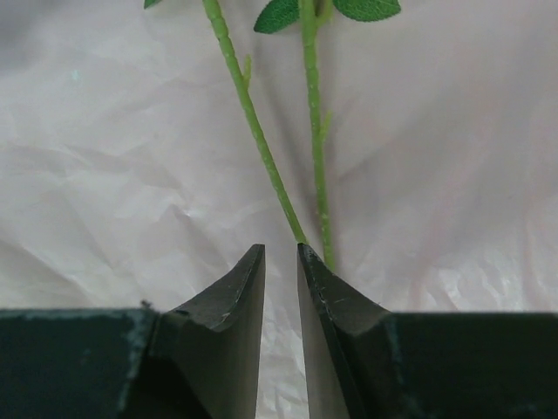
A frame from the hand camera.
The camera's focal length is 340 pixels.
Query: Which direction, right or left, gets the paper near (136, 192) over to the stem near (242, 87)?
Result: right
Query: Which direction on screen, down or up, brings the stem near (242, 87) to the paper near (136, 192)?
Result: down
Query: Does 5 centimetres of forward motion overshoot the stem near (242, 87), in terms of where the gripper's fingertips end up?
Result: No.
